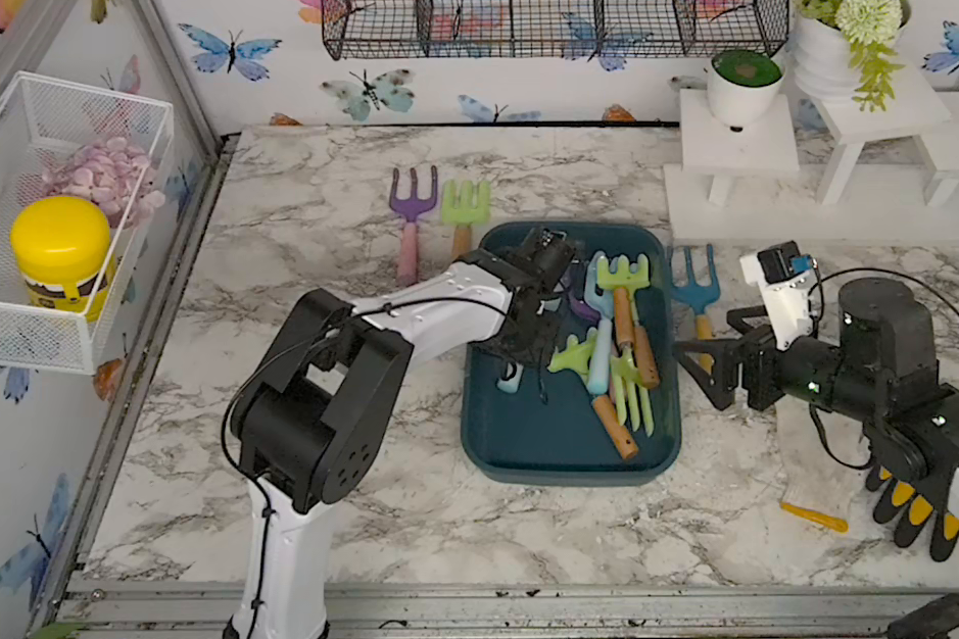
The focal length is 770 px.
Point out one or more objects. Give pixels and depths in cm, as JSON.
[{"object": "teal fork yellow handle", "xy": [704, 295], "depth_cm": 105.5}, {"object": "white pot with flowers", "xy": [851, 27], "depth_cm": 83.2}, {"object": "white tiered display stand", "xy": [902, 170], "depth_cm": 119.5}, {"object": "green rake wooden handle", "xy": [618, 275], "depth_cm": 104.6}, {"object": "small white pot", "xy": [741, 87], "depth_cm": 95.7}]
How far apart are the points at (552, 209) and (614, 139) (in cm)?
18.1
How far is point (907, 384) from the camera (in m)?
0.607
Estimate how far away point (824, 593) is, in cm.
83.9
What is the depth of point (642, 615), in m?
0.821
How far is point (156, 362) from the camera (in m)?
0.993
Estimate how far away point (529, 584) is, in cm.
82.7
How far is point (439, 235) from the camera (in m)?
1.114
